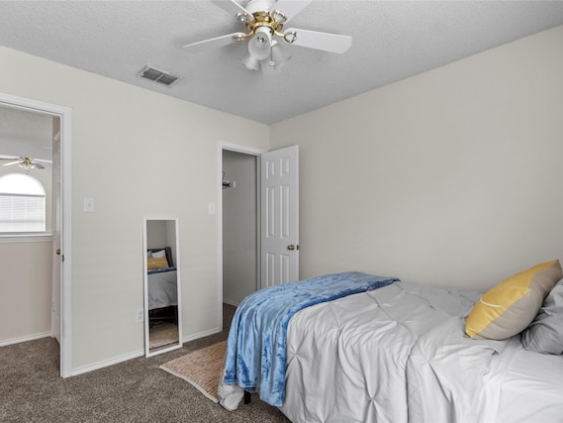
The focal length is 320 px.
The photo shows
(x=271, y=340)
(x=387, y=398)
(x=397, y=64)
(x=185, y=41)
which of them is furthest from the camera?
(x=397, y=64)

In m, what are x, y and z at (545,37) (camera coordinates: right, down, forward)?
(1.75, -1.15, 2.19)

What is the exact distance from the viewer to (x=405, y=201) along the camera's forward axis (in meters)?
2.88

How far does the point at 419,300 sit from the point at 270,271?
2072mm

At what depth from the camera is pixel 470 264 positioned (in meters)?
2.50

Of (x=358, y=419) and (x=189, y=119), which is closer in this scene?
(x=358, y=419)

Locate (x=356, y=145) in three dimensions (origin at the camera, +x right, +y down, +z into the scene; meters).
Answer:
(0.75, -0.66, 3.25)

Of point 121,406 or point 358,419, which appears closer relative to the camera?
point 358,419

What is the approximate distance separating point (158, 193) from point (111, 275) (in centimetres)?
85

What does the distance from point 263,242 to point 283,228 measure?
40 centimetres

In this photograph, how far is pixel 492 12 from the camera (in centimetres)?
197

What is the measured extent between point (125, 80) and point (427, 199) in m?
2.82

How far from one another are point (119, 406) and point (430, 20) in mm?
3163

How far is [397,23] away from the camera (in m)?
2.05

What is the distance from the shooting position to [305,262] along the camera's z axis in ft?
12.1

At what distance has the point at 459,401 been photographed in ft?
3.96

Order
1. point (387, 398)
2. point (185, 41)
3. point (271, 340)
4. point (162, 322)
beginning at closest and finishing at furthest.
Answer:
point (387, 398) < point (271, 340) < point (185, 41) < point (162, 322)

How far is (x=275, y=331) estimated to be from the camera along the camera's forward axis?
1859 mm

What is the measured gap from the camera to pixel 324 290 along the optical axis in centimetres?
231

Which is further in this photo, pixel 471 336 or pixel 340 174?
pixel 340 174

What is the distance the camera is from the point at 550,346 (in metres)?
1.31

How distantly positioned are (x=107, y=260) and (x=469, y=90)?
3.23 m

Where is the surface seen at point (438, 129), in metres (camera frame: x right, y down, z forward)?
(1.28, -0.67, 2.68)
